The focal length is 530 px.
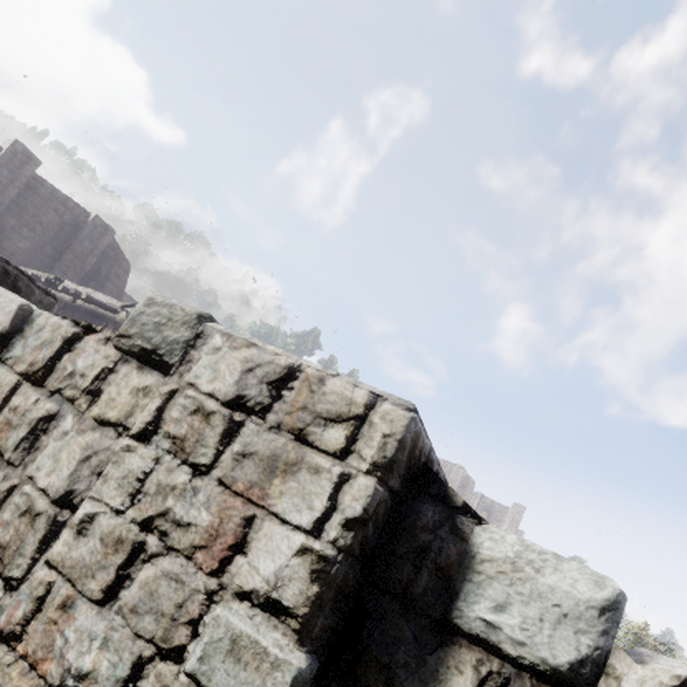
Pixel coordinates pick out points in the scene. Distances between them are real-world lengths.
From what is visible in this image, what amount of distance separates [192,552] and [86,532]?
0.57m

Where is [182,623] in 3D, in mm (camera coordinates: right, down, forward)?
(-630, 1115, 2045)

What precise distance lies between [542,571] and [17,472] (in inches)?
118

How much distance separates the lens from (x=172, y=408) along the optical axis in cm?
261

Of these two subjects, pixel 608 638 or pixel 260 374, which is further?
pixel 260 374

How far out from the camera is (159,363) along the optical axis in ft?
10.7

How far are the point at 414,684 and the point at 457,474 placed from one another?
6842 centimetres

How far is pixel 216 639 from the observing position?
1.95 m

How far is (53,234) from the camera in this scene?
2681cm

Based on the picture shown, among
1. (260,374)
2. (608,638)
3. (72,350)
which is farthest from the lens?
(72,350)

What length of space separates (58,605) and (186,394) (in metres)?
1.04

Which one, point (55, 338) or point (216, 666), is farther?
point (55, 338)

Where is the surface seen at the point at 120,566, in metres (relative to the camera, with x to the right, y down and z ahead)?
(-0.95, 0.97, 2.26)

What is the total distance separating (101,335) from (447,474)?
67.8m

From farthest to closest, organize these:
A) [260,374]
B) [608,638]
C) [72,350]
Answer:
1. [72,350]
2. [260,374]
3. [608,638]

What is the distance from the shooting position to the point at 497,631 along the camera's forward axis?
1994 millimetres

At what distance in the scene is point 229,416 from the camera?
248cm

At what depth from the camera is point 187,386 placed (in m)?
2.65

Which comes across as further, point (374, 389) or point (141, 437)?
point (141, 437)

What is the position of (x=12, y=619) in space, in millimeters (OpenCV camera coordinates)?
(-1423, 1208, 2286)

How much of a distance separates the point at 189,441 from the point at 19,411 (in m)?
1.70

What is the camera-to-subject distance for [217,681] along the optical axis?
1869 mm

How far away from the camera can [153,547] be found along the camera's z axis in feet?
7.40
